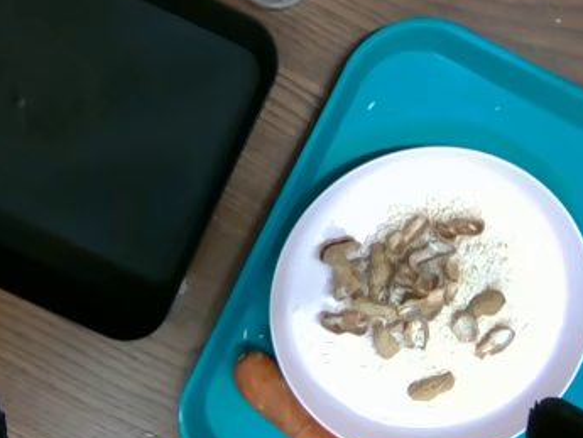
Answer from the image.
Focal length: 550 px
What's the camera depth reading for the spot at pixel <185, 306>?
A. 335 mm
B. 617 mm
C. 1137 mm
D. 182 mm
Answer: A.
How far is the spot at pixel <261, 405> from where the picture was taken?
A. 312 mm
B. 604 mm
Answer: A.
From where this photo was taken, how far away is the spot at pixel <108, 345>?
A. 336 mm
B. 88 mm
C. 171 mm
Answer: A.
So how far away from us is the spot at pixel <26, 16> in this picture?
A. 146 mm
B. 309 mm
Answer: B.
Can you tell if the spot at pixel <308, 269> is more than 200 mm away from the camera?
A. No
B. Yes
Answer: B.
